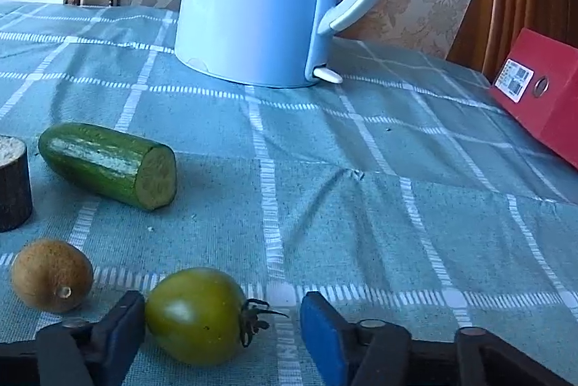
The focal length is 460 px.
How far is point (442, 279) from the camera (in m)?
0.212
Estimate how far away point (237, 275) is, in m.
0.198
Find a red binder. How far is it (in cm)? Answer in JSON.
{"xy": [557, 90], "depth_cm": 32.8}
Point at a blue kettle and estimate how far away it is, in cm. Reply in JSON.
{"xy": [263, 12], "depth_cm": 36.9}
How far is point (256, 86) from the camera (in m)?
0.398
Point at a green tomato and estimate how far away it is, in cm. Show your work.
Pixel: (197, 313)
Endpoints: (163, 279), (236, 353)
Span in pixels = sqrt((236 - 163)^2 + (353 - 279)^2) = 104 px
Actual span: about 3.5 cm
Depth = focal length * actual span / span in pixels = 460 * 3.5 / 104 = 15.5 cm
